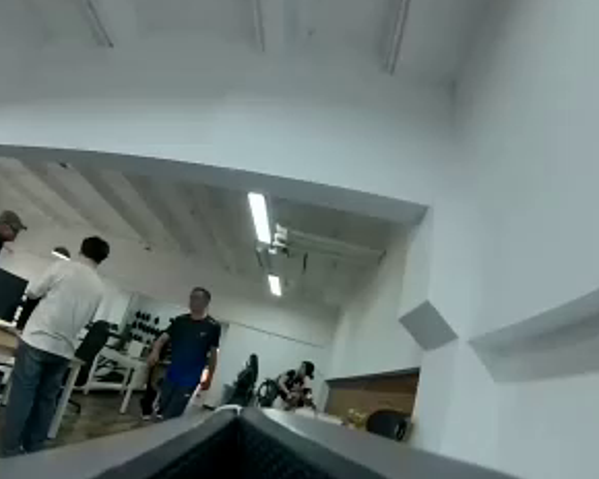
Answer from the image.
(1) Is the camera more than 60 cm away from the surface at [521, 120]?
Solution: Yes
